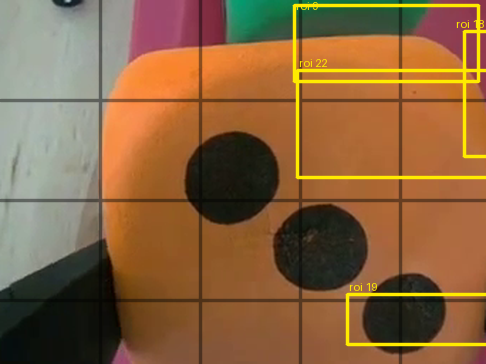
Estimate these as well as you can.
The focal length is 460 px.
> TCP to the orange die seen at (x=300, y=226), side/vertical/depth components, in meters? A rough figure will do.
left by 0.00 / up by 0.02 / back by 0.02
